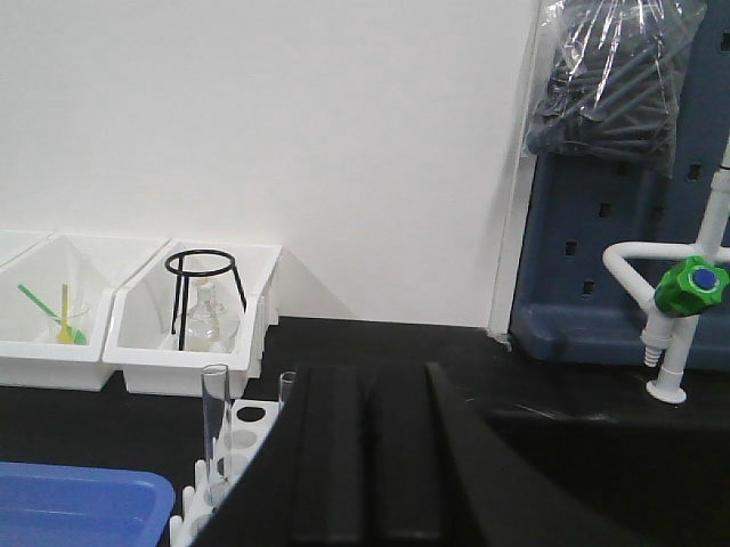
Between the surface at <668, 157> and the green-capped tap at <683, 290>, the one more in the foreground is the green-capped tap at <683, 290>.
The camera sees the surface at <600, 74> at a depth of 65 centimeters.
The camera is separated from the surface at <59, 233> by 80 centimeters.
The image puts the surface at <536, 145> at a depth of 67 centimeters.
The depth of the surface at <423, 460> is 8 centimeters.
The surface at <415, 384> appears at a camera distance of 11 centimeters.
